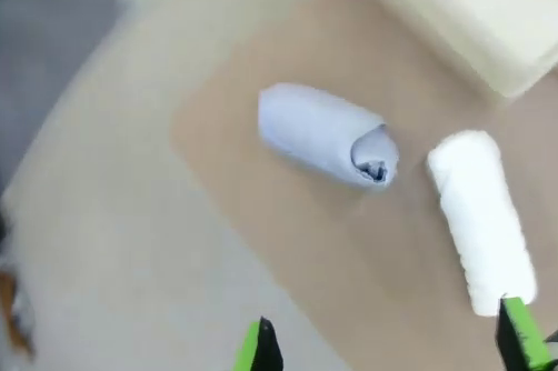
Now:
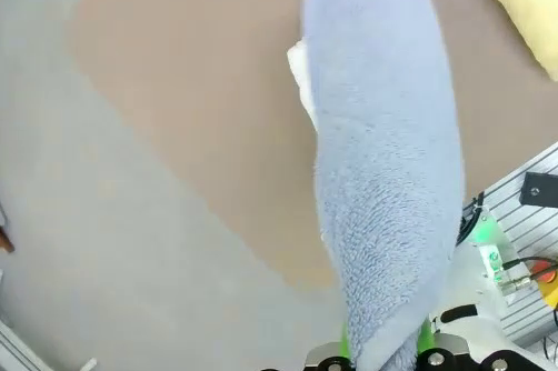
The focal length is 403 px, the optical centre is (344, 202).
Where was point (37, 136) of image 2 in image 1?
[84, 247]
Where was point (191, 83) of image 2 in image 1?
[315, 184]
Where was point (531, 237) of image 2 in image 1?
out of view
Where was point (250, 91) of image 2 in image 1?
[378, 196]
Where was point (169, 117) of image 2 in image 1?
[285, 218]
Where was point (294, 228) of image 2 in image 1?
[407, 345]
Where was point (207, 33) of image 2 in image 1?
hidden
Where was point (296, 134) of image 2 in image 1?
[421, 243]
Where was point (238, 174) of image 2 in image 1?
[354, 285]
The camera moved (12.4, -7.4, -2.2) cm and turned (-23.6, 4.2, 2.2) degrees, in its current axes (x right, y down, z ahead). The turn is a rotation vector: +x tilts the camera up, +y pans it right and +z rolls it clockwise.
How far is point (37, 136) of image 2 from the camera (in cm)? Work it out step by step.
In image 1: (84, 247)
Lens distortion: too large to triangulate
Estimated depth ≈ 153.1 cm
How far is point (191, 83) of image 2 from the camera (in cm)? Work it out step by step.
In image 1: (315, 184)
Lens distortion: too large to triangulate
Estimated depth ≈ 49.9 cm
